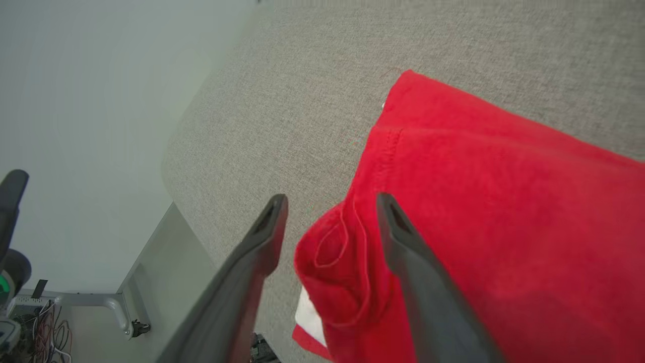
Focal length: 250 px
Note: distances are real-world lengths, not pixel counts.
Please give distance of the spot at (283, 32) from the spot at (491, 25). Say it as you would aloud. two hundred sixteen millimetres
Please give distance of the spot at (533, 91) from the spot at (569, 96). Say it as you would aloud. fifteen millimetres
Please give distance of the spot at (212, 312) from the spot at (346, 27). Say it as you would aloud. two hundred forty-four millimetres
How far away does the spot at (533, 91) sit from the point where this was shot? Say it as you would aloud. one hundred twenty-two millimetres
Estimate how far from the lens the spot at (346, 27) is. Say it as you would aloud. two hundred twenty-six millimetres
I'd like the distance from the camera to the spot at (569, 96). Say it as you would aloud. one hundred thirteen millimetres
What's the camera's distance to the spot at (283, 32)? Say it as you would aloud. two hundred eighty-seven millimetres
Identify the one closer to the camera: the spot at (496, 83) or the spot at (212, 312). the spot at (212, 312)
